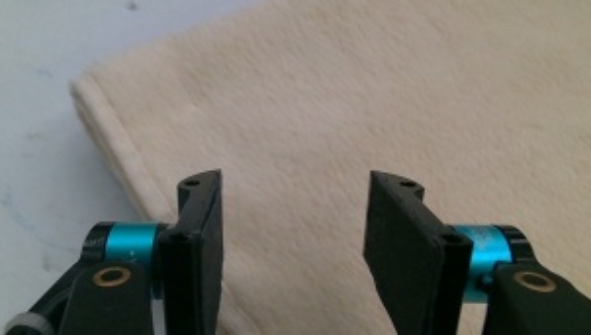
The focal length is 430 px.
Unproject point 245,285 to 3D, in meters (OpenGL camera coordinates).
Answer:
(-0.016, -0.036, -0.129)

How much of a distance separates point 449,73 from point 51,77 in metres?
0.165

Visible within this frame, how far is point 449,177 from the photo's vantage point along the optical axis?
0.529ft

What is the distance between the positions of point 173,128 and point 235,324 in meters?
0.066

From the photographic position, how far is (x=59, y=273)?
4.98 inches

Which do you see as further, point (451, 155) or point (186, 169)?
point (451, 155)

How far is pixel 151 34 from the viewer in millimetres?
199

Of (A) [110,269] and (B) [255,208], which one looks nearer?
(A) [110,269]

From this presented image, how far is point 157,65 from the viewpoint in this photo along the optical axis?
0.477ft

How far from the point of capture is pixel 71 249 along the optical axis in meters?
0.132

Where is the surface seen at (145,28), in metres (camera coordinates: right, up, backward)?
(-0.072, 0.067, -0.201)

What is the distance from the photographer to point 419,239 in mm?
78

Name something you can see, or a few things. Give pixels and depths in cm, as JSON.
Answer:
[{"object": "towel", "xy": [427, 77], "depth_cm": 17.6}]

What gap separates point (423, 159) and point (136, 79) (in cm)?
10.6

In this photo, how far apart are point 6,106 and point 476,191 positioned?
0.184 meters

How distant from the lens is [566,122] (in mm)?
185

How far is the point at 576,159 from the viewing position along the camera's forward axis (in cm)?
17.7

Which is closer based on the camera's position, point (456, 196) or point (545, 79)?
point (456, 196)
